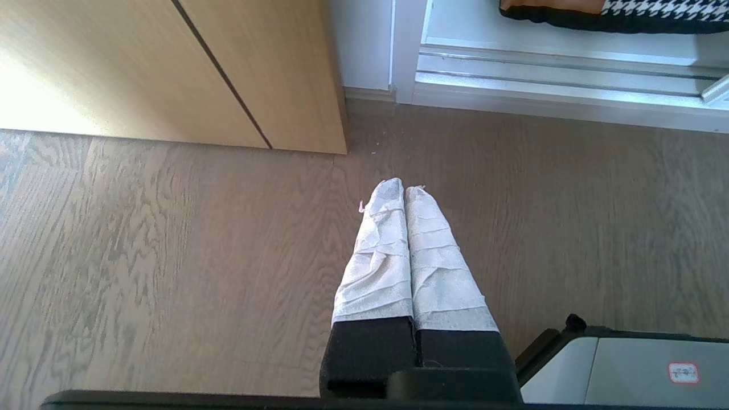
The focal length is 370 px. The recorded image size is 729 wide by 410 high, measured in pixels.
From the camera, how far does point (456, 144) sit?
2.662 feet

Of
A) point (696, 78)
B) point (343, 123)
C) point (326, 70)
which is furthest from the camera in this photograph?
point (696, 78)

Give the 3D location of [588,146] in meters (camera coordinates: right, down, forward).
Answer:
(0.487, -0.146, 0.807)

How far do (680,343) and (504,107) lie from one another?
54.2cm

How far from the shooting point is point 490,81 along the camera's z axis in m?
0.768

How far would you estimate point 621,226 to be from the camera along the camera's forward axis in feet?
2.490

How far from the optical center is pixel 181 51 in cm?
49.0

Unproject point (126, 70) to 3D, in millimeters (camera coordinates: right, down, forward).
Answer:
(-355, -211, 546)

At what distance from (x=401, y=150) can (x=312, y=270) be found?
1.048 feet

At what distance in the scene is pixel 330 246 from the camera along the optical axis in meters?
0.754

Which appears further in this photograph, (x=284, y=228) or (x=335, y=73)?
(x=284, y=228)

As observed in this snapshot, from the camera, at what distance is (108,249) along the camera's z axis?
0.755m

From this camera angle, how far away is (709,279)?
0.729 metres

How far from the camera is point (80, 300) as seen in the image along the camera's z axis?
73.1 centimetres

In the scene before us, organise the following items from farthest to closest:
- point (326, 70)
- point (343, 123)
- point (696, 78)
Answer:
point (696, 78) → point (343, 123) → point (326, 70)

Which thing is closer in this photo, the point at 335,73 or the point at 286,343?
the point at 335,73

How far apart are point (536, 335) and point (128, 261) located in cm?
81.8

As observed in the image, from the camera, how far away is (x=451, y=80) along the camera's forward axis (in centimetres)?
77.1

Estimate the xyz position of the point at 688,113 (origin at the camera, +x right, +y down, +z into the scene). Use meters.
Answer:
(0.671, -0.206, 0.764)

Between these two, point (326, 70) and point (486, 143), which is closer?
point (326, 70)

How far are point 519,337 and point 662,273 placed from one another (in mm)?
321

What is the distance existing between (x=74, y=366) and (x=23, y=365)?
9.7cm

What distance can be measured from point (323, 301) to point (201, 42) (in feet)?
1.587
